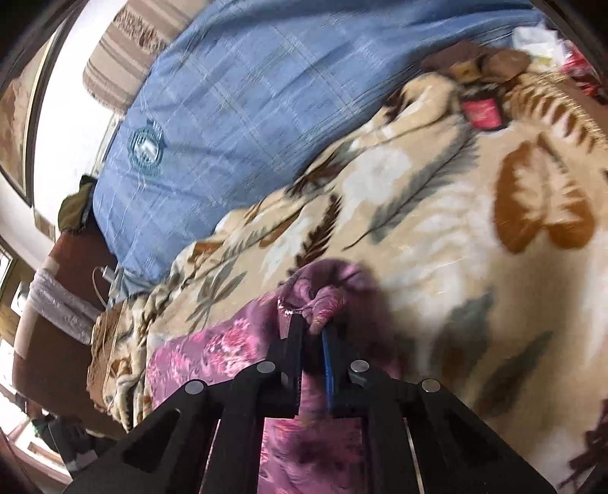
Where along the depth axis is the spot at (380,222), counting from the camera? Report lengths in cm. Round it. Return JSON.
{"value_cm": 22}
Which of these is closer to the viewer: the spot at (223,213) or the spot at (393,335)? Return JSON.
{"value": "spot at (393,335)"}
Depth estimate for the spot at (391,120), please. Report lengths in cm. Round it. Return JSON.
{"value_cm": 26}
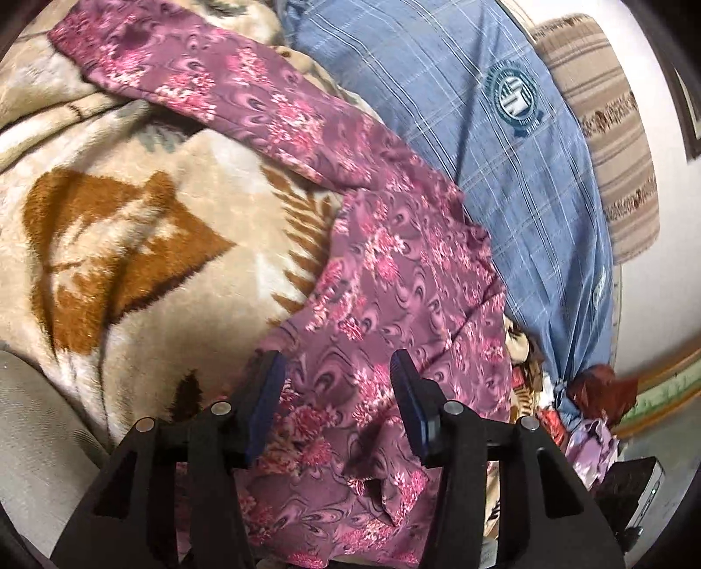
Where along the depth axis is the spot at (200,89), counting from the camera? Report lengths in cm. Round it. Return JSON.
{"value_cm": 14}
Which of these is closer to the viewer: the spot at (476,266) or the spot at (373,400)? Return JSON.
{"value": "spot at (373,400)"}
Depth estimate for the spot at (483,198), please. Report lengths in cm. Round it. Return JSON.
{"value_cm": 43}
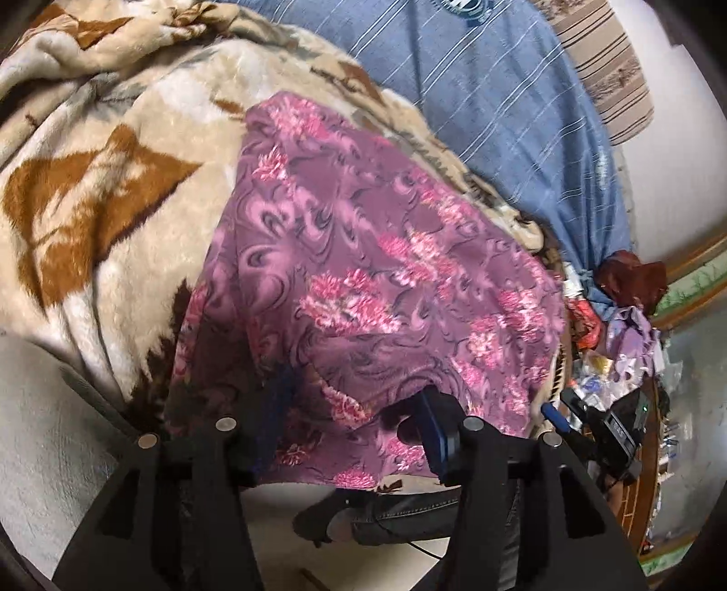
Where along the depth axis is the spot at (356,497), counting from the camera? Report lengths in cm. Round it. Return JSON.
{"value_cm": 47}
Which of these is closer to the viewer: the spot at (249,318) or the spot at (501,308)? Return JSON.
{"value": "spot at (249,318)"}
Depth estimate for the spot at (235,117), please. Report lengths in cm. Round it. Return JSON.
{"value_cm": 18}
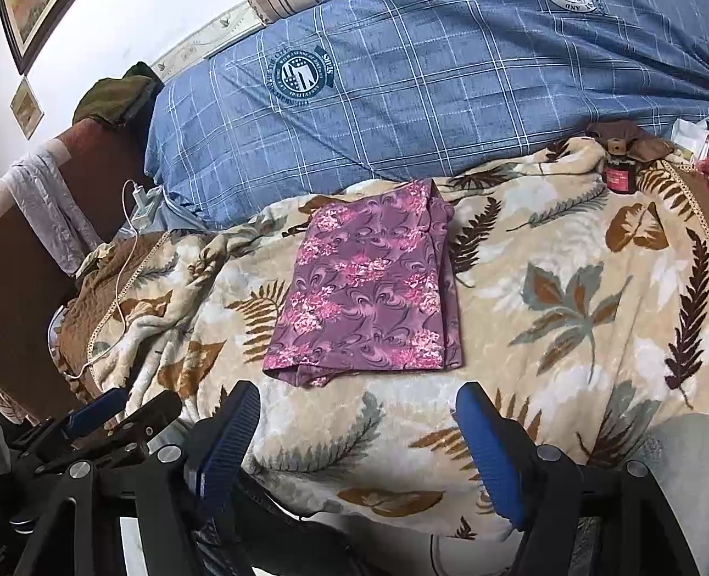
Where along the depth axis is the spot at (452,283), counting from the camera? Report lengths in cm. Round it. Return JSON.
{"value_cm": 39}
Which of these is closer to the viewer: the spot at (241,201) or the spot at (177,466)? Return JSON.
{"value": "spot at (177,466)"}
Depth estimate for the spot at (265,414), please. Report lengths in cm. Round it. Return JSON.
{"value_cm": 38}
